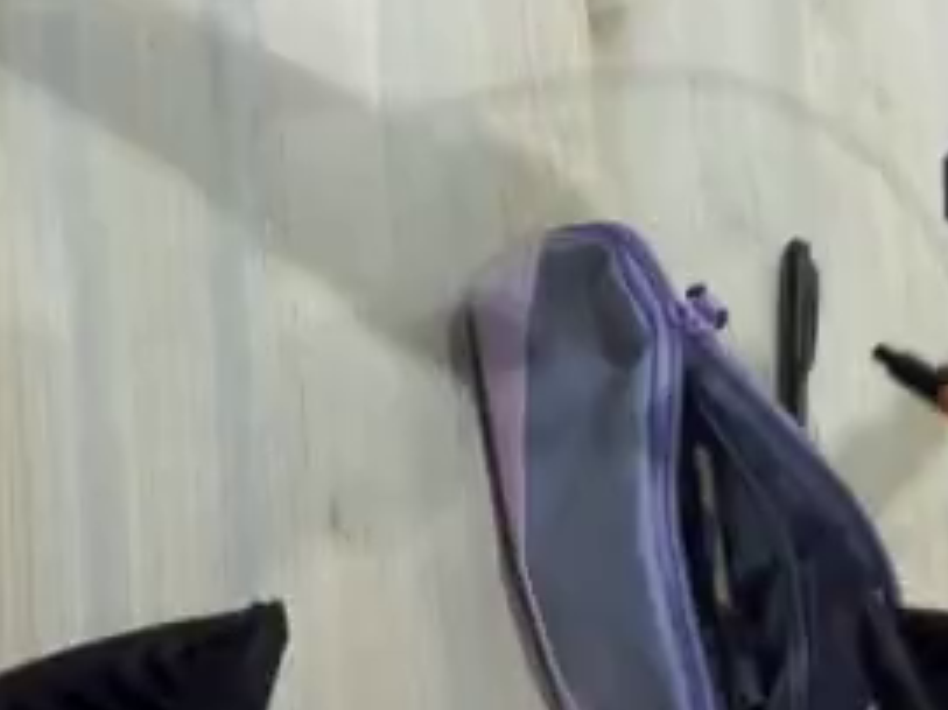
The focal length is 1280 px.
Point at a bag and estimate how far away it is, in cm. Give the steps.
Location: (750, 708)
Edge pixels: (511, 586), (811, 441)
Size in pixels = sqrt((811 - 511)**2 + (586 - 441)**2) = 333 px
Actual size ~ 11.9 cm
Depth = focal length * actual size / size in pixels = 1280 * 11.9 / 333 = 45.7 cm
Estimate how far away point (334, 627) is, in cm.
46.0
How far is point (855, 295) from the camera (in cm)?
56.8
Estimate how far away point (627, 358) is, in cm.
42.7
